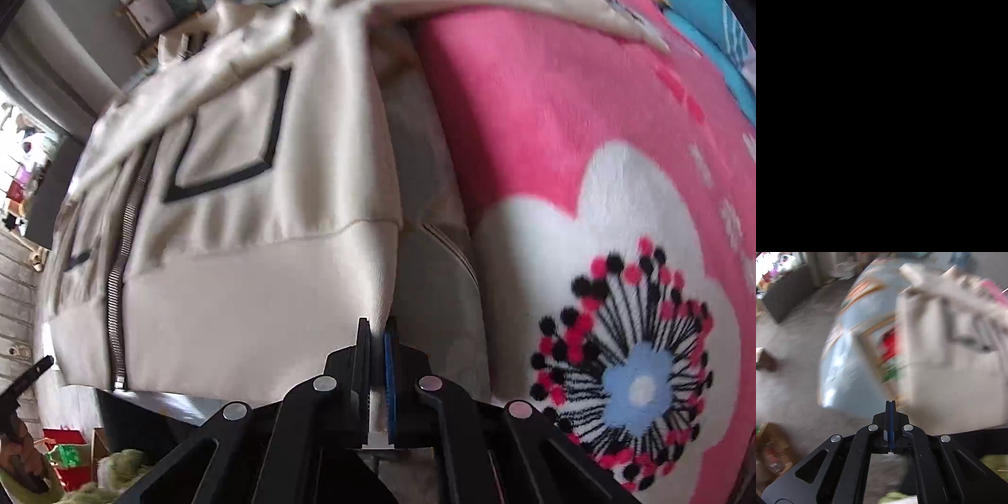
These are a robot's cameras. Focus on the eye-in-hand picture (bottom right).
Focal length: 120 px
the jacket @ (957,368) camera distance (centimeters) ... 16
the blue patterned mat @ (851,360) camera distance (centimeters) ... 16
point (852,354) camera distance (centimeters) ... 17
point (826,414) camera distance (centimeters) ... 59
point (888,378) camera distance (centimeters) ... 16
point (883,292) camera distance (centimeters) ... 22
